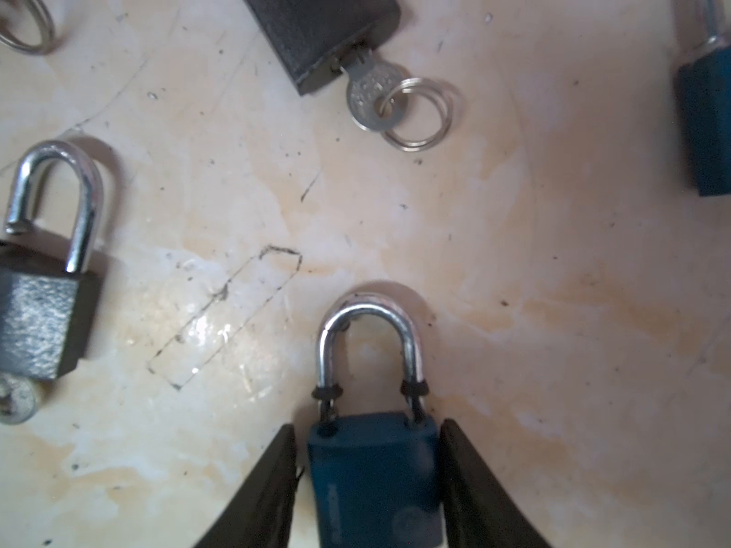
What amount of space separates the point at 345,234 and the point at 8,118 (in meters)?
0.099

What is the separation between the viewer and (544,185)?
0.090 m

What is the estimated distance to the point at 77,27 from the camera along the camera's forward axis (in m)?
0.082

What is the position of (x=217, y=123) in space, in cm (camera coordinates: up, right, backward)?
(4.0, -4.2, -8.6)

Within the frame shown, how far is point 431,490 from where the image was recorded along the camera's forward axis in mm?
83

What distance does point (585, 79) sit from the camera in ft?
0.284

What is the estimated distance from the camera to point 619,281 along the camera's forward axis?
0.095m

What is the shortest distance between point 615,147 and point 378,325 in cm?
8.5

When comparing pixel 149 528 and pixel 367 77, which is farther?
pixel 149 528

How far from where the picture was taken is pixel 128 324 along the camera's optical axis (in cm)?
9.3

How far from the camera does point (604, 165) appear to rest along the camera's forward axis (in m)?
0.090

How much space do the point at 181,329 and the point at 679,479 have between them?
16.9 centimetres

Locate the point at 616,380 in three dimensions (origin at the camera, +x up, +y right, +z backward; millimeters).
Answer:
(-32, 80, -99)

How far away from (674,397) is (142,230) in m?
0.173

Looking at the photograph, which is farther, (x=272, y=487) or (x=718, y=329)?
(x=718, y=329)

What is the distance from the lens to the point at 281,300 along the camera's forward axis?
0.305 ft
